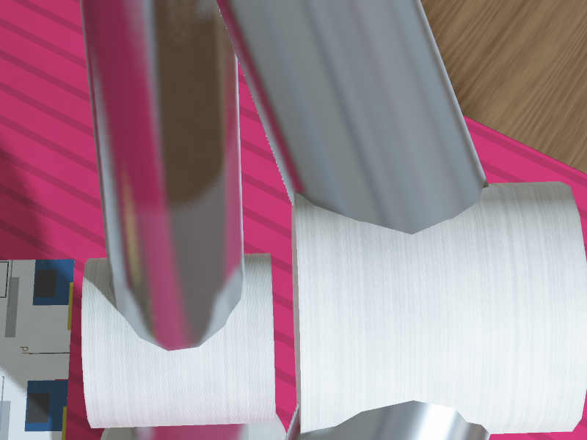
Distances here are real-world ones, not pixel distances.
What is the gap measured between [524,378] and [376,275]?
0.198 feet

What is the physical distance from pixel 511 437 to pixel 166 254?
1.131ft

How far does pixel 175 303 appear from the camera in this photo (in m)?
0.856

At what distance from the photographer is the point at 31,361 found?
111.9cm

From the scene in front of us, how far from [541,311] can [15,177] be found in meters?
0.670

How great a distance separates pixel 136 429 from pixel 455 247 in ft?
1.373

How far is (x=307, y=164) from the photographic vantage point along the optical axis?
59.9 cm

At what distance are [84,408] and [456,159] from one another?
0.552 meters

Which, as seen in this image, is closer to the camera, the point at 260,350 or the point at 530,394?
the point at 530,394

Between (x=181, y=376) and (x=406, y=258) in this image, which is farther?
(x=181, y=376)

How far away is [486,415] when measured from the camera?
1.961ft

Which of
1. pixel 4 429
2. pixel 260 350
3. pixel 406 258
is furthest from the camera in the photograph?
pixel 4 429

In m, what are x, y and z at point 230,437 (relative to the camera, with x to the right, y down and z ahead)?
(-0.034, 0.119, 0.969)

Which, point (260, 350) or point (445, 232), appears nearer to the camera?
point (445, 232)

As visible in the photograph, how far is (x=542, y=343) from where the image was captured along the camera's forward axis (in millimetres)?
582

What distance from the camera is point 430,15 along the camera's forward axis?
8.041 feet

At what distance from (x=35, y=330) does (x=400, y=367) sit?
58.3 cm

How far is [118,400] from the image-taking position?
88.7 centimetres

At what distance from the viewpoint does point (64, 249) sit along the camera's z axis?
116.3 centimetres

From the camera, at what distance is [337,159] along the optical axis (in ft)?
1.941

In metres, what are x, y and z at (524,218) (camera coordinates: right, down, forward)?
(0.077, -0.001, 0.593)

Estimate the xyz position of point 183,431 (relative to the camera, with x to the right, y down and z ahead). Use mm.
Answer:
(-58, 112, 937)

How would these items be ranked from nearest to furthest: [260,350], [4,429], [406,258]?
[406,258], [260,350], [4,429]
